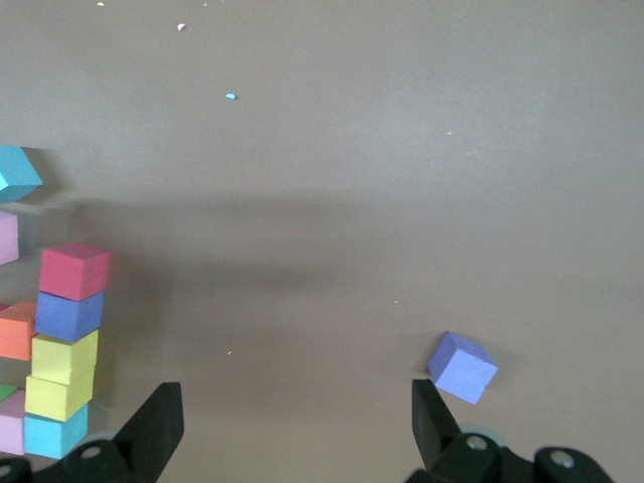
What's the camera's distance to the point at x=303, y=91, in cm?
50.1 cm or so.
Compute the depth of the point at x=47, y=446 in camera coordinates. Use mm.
Maybe 577 mm.
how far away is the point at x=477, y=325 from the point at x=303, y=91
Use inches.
Around 15.5 in, point to point.
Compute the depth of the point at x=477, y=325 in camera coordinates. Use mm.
Depth: 537 mm.
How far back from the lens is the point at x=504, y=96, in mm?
About 478 mm.
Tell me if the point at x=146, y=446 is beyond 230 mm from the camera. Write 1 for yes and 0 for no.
0
